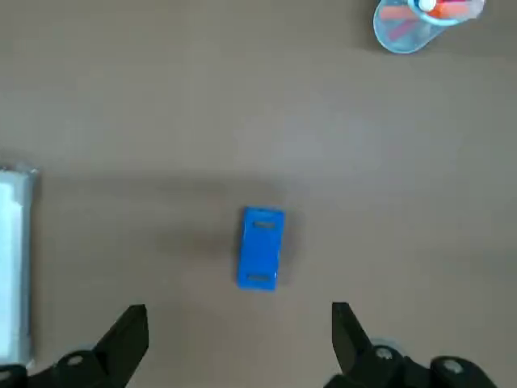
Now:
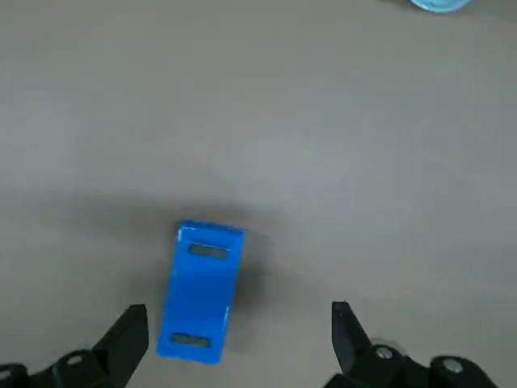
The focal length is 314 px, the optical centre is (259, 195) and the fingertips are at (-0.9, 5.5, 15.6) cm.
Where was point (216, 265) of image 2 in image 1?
[269, 234]
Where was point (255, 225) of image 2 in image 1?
[291, 202]
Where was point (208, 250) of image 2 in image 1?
[264, 225]
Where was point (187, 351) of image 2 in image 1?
[255, 283]
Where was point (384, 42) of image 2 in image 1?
[367, 78]
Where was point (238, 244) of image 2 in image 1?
[282, 221]
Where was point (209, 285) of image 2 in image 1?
[266, 246]
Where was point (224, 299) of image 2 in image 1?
[274, 255]
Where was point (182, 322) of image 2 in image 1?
[251, 267]
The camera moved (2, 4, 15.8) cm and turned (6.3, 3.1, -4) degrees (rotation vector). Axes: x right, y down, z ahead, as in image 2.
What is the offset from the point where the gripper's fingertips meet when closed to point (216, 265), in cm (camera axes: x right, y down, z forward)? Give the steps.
Match in image 1: (269, 234)
Lens distortion: small
With the camera's turn undone = (269, 234) rotated by (-6.3, -3.1, 4) degrees = (248, 270)
Disparity in x = 248 - 216 = 32 px
Pixels from centre = 248 - 259 = -11 px
Depth = (focal length * move right - pixels from centre * move ahead) / disparity = (314 * 2 - (-11) * 15.8) / 32 = (628 - (-173.8)) / 32 = 801.8 / 32 = 25.1 cm
Right of the camera = (x - centre x) * depth / focal length = (216 - 259) * 25.1 / 314 = -3.4 cm
Down from the camera = (y - centre y) * depth / focal length = (265 - 195) * 25.1 / 314 = 5.6 cm
From the fingertips = (right, down, depth) - fingertips = (-3.4, 5.6, 25.1) - (-0.9, 5.5, 15.6) = (-2.5, 0.1, 9.5) cm
Between the fingers? no
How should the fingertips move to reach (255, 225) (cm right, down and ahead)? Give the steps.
Match in image 1: (291, 202)
Lens distortion: small, but the point shifts too little to triangulate reliably
Depth ≈ 28.0 cm
Right of the camera = (x - centre x) * depth / focal length = (255 - 259) * 28.0 / 314 = -0.4 cm
Down from the camera = (y - centre y) * depth / focal length = (225 - 195) * 28.0 / 314 = 2.7 cm
From the fingertips = (right, down, depth) - fingertips = (-0.4, 2.7, 28.0) - (-0.9, 5.5, 15.6) = (0.5, -2.8, 12.4) cm
Between the fingers? no
